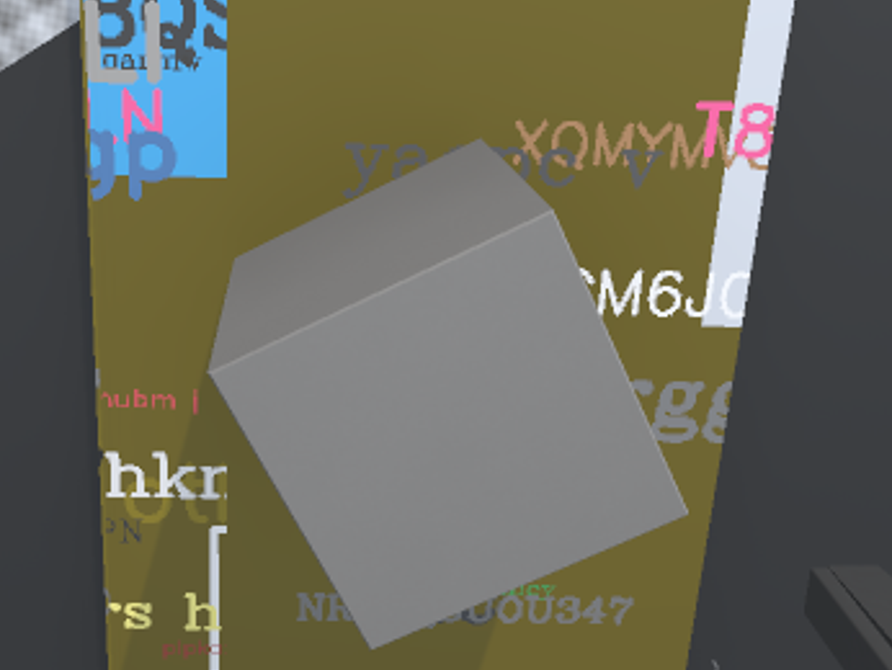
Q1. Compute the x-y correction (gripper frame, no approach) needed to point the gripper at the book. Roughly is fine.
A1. Right by 1 centimeter and up by 3 centimeters

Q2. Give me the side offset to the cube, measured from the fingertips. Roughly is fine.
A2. Right by 2 centimeters

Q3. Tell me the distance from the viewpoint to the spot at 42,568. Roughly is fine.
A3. Roughly 19 centimeters

